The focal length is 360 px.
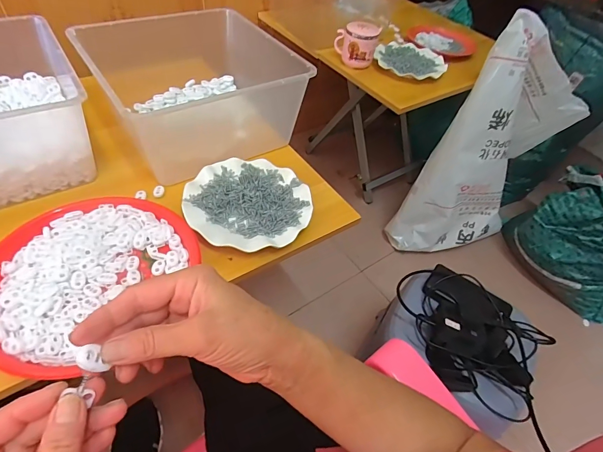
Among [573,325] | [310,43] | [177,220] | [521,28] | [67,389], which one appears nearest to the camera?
[67,389]

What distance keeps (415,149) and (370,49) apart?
50.6 cm

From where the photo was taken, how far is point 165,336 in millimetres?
225

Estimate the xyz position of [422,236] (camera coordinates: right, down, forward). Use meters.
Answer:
(0.357, 0.030, 1.060)

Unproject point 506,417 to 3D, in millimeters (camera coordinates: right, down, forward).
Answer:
(324, 302, 566)

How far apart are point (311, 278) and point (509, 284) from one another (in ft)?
2.05

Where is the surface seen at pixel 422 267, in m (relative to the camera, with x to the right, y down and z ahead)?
(0.363, 0.123, 1.076)

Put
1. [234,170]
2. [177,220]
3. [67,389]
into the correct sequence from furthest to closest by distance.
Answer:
1. [234,170]
2. [177,220]
3. [67,389]

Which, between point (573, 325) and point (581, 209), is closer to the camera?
point (581, 209)

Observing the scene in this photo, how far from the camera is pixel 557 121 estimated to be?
898 mm

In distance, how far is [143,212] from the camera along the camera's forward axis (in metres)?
0.48

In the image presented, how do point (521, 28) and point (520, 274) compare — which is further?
point (520, 274)

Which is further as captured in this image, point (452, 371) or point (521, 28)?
point (521, 28)

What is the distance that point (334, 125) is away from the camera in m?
1.19

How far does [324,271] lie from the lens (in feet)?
3.60

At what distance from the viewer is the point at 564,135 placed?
1.01 m

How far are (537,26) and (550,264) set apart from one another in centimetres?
60.7

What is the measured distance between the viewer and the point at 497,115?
32.43 inches

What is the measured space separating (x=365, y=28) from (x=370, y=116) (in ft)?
1.23

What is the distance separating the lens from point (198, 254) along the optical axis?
0.47 m

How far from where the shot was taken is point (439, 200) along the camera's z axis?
96.7 cm

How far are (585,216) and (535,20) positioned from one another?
1.634ft

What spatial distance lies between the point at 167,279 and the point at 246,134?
1.500 ft
